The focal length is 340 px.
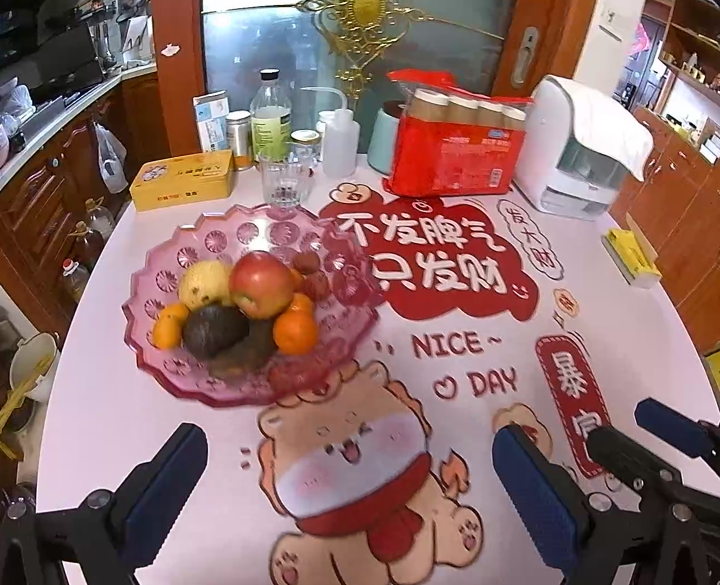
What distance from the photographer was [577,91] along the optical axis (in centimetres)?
46.2

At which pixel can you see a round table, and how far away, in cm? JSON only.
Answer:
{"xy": [125, 454], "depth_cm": 26.2}

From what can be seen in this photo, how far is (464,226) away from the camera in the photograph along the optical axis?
1.875 ft

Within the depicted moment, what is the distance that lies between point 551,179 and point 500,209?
129 millimetres

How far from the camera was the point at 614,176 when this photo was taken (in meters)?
0.588

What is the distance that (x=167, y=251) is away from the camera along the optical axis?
369 mm

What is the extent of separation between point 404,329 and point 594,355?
12.12 inches

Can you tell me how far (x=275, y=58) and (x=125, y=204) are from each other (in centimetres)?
161.7

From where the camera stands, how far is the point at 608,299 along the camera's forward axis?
51.7 cm

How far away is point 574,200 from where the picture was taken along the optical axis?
25.09 inches

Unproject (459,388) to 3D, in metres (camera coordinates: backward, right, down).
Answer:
(-0.367, 0.114, 0.106)

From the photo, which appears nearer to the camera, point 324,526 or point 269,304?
point 324,526

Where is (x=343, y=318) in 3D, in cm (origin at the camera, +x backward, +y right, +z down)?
(-35.9, -1.7, 2.7)

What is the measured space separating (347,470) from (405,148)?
0.482m

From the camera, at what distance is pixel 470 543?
0.830 feet

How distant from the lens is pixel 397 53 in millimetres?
561

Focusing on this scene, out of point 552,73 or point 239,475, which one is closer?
point 239,475
